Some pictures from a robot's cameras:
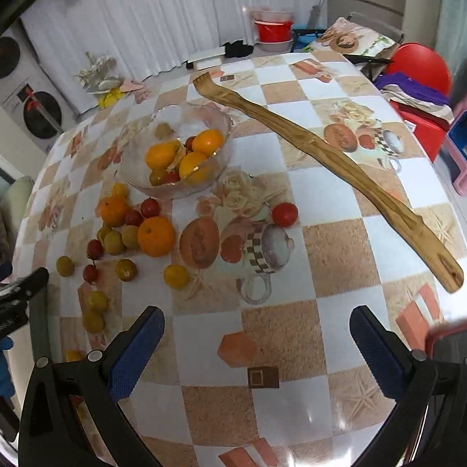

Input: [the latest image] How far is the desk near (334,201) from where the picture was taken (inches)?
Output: 8.0 inches
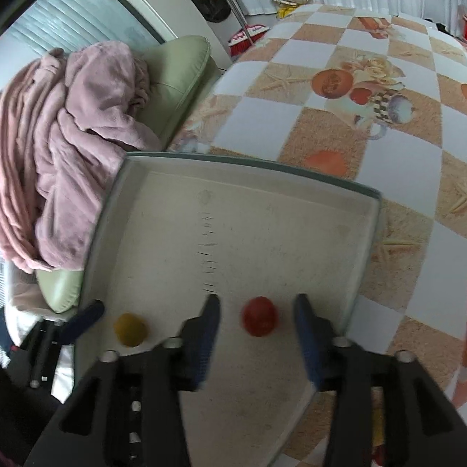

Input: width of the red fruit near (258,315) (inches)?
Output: 0.9 inches
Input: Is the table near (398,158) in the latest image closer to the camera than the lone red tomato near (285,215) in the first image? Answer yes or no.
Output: yes
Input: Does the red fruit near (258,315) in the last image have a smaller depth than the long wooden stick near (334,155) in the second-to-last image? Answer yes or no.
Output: yes
